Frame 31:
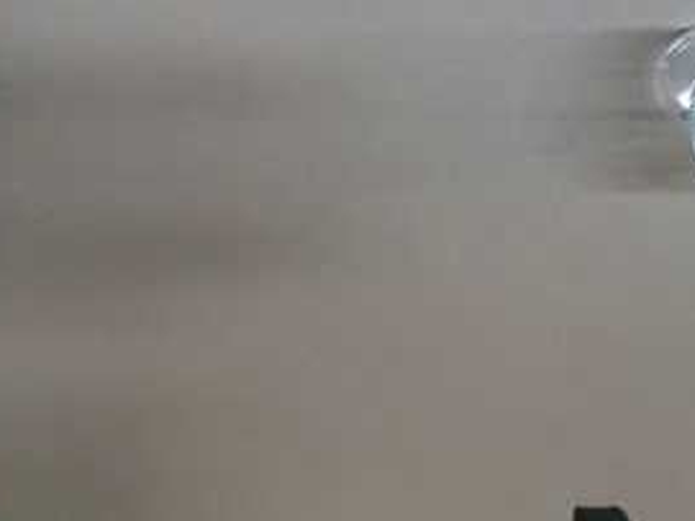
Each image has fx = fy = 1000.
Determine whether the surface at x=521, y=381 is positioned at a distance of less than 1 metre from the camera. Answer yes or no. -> yes
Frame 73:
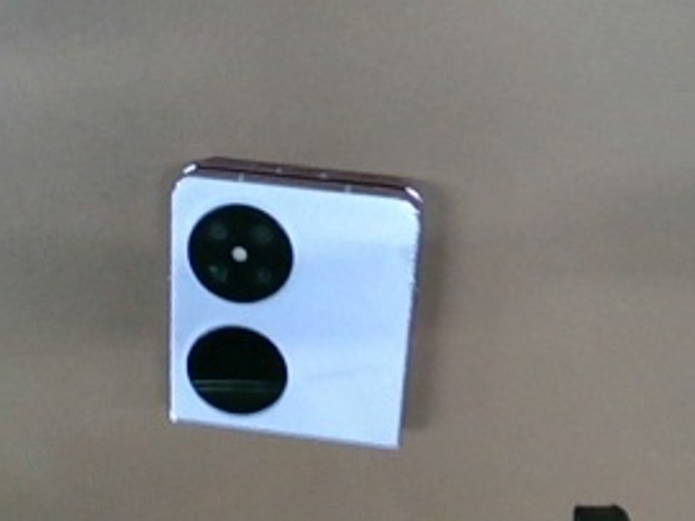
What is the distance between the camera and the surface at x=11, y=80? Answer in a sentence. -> The depth is 0.298 metres.
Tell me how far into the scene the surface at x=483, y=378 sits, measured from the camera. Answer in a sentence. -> The depth is 0.317 metres.
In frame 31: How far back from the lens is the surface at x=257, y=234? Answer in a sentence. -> The camera is 0.656 metres from the surface at x=257, y=234.
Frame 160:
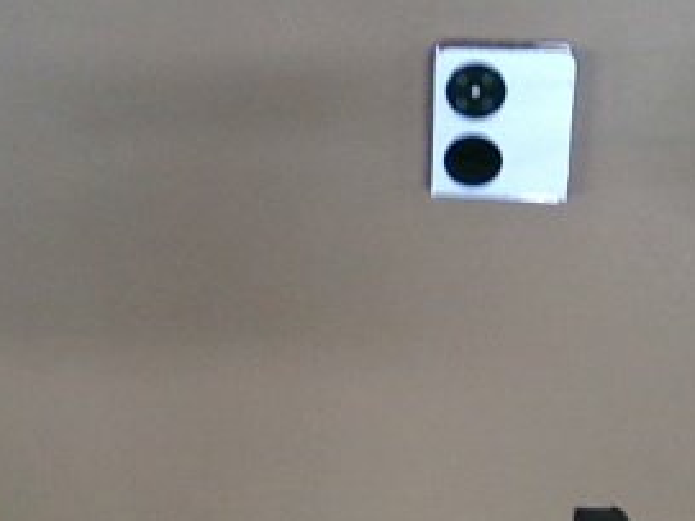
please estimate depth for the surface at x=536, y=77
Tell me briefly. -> Somewhere near 0.516 metres.
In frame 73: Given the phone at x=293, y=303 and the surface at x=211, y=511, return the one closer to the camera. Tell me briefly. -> Looks like the phone at x=293, y=303.
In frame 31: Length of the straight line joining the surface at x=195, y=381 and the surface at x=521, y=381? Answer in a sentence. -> That's roughly 0.222 metres.
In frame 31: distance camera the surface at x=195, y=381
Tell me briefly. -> 0.692 metres, roughly.
